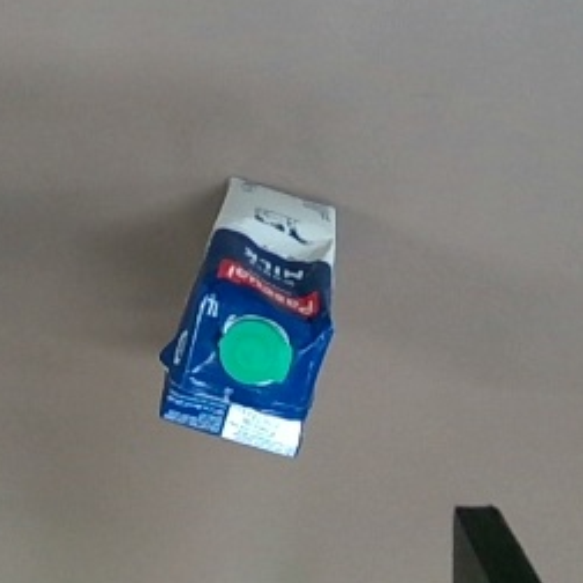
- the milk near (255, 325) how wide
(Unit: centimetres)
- about 7.2 cm
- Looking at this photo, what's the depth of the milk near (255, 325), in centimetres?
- about 42.6 cm
